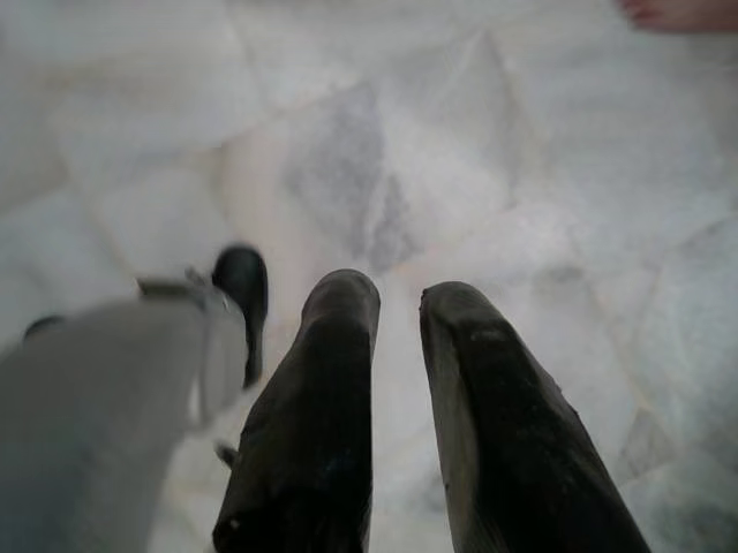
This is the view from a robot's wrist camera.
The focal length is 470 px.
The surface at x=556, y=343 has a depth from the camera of 69 centimeters.
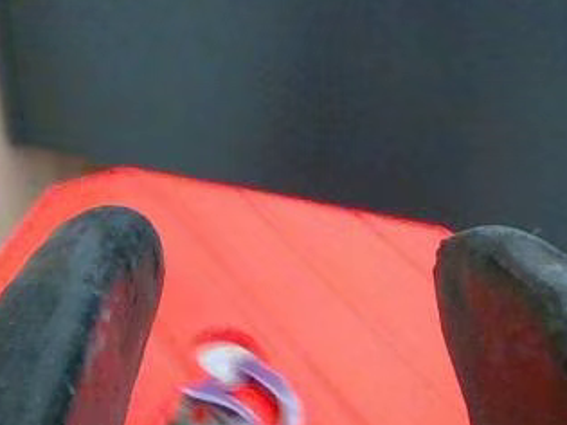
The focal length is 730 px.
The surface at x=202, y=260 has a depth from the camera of 38 centimeters.
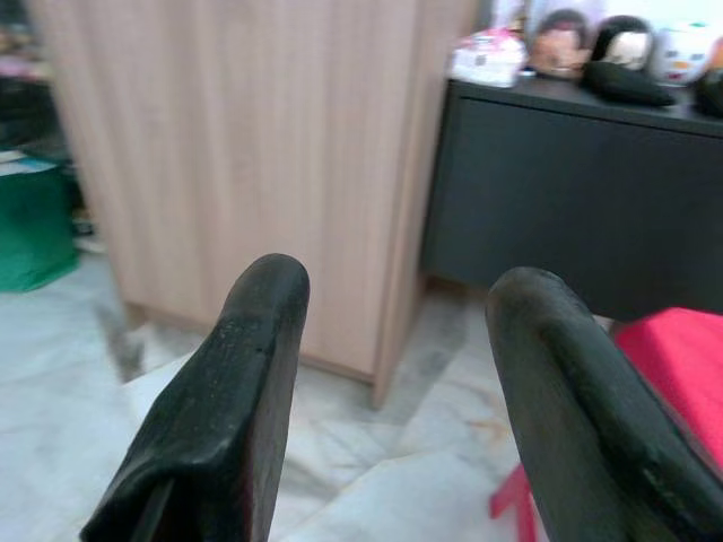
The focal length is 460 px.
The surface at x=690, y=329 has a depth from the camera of 44 centimeters.
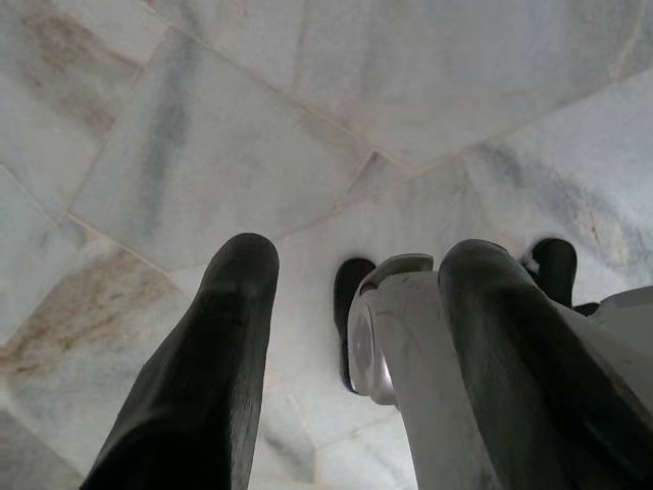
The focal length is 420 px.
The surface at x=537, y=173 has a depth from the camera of 63 centimeters.
